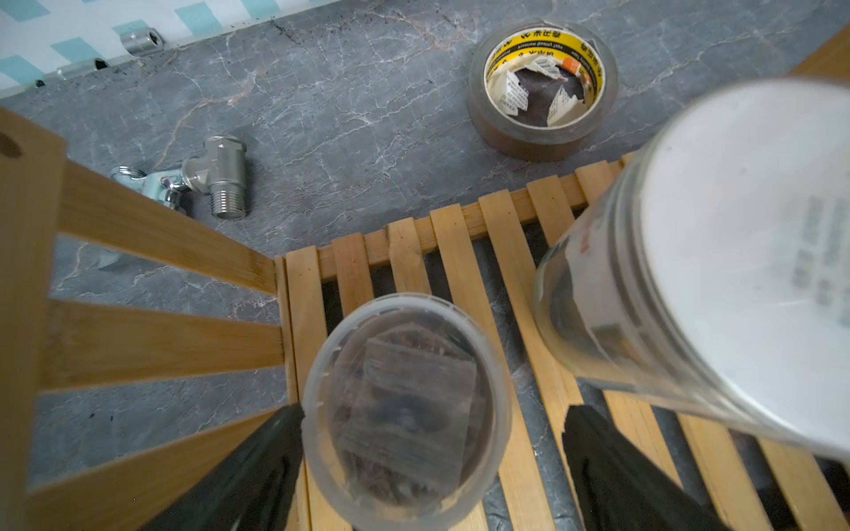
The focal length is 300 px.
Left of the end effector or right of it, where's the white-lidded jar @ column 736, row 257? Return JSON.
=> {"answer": "right"}
